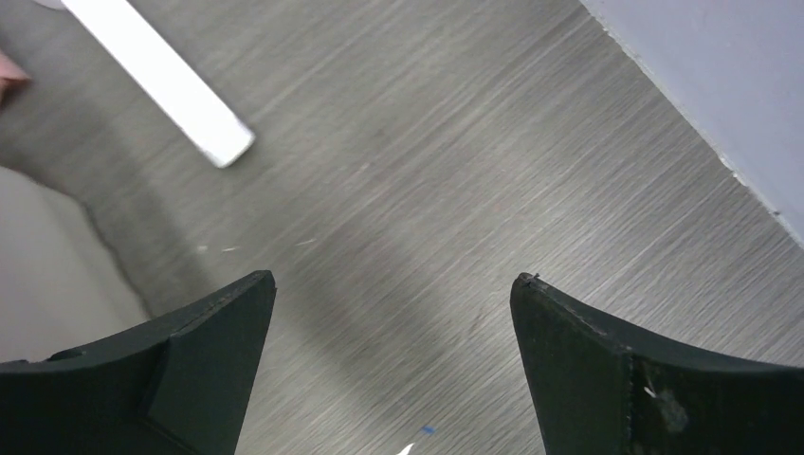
Q: How big is the sideways gap from the hand to the box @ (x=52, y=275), and which way?
A) left: 167 mm
B) right: 167 mm
A: A) left: 167 mm
Q: What forward advance puts the fingertips level with the box?
A) 9 mm
B) 17 mm
C) 56 mm
D) 31 mm
A: D) 31 mm
